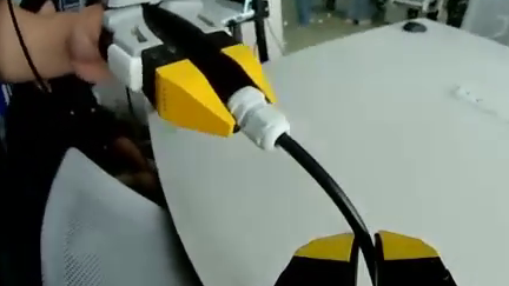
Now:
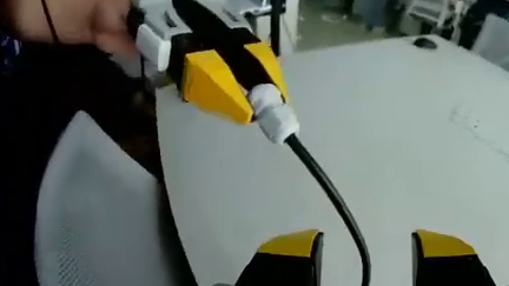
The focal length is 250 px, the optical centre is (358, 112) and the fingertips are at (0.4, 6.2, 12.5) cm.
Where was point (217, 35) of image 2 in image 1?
[191, 43]
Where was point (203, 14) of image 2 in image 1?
[175, 23]
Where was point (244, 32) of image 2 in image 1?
[221, 36]
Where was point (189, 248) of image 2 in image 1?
[200, 270]
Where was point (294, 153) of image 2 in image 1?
[288, 153]
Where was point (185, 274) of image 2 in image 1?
out of view
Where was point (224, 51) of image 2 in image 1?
[199, 59]
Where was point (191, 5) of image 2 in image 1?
[162, 15]
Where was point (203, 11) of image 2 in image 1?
[175, 19]
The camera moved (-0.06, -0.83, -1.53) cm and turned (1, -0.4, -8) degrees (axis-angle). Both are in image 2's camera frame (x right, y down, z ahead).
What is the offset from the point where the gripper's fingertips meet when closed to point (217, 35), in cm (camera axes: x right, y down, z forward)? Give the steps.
In image 1: (191, 43)
Lens distortion: too large to triangulate
Estimated depth ≈ 15.5 cm
Right of the camera ≈ -10.3 cm
Down from the camera ≈ -5.6 cm
From the fingertips = (right, down, depth) - fingertips = (-10.3, -5.6, 15.5) - (0.4, 6.2, 12.5) = (-10.7, -11.8, 3.0) cm
Would the fingertips close on that exact spot? no
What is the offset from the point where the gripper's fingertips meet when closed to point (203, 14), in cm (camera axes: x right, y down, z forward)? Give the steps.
In image 1: (175, 23)
Lens distortion: too large to triangulate
Estimated depth ≈ 15.6 cm
Right of the camera ≈ -12.1 cm
Down from the camera ≈ -7.6 cm
From the fingertips = (right, down, depth) - fingertips = (-12.1, -7.6, 15.6) - (0.4, 6.2, 12.5) = (-12.5, -13.8, 3.1) cm
Would the fingertips close on that exact spot? no
